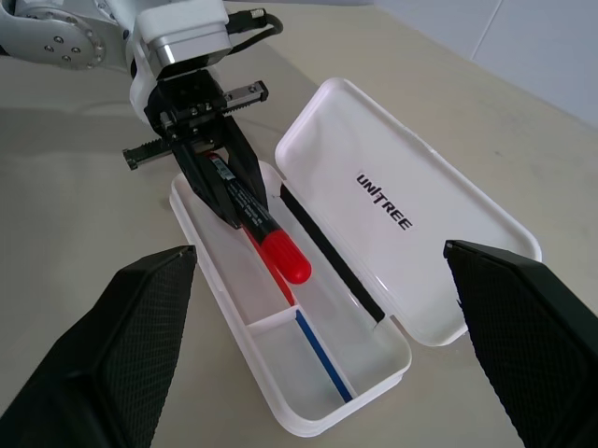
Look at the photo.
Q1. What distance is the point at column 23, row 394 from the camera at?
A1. 56 millimetres

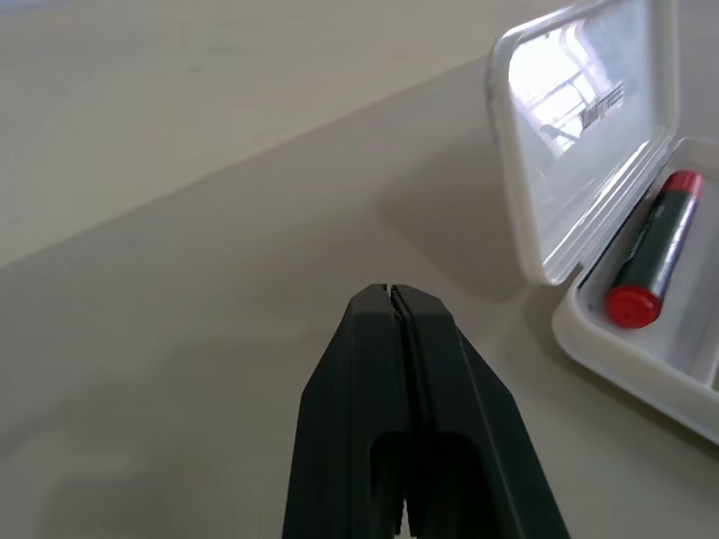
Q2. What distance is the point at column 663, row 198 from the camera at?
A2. 214 millimetres

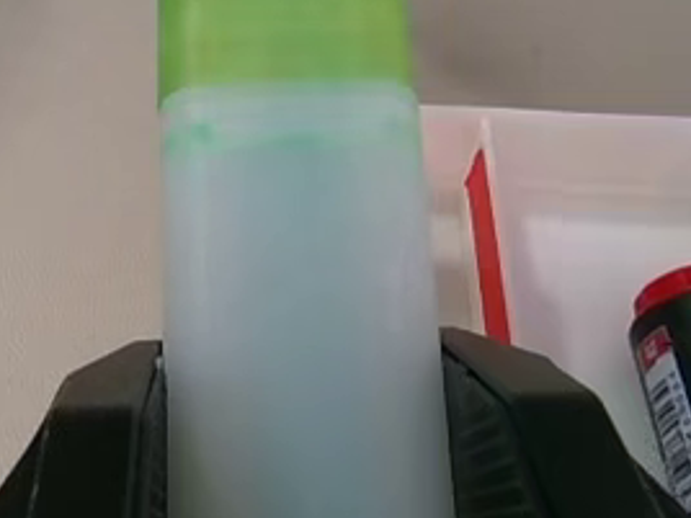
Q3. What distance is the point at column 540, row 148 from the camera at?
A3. 174 millimetres

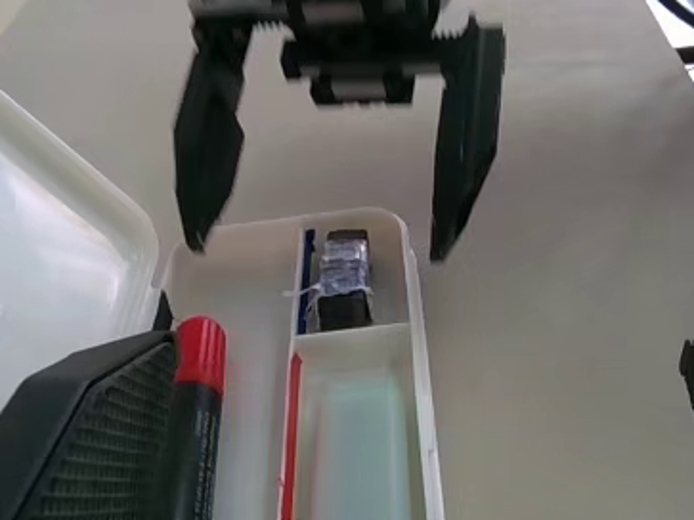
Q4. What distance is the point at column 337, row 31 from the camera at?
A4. 246 millimetres

